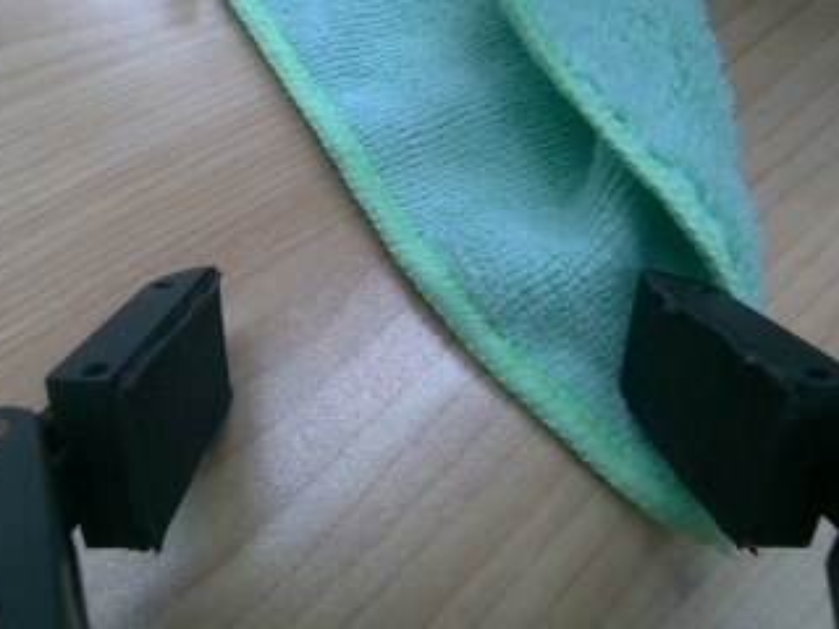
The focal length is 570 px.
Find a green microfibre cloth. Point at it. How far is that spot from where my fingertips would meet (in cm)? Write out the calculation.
Where the fingertips would meet: at (416, 290), depth ≈ 10.8 cm
Green microfibre cloth: at (523, 124), depth ≈ 11.7 cm
Ahead = object depth − fingertip depth = 11.7 − 10.8 = 0.9 cm
Right of the fingertips ≈ 2.2 cm
Down from the fingertips ≈ -3.5 cm
Total distance = √(ahead² + right² + down²) = √(0.9² + 2.2² + (-3.5)²) = 4.2 cm
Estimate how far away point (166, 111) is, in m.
0.13
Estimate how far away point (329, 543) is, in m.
0.09
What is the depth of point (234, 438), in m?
0.10
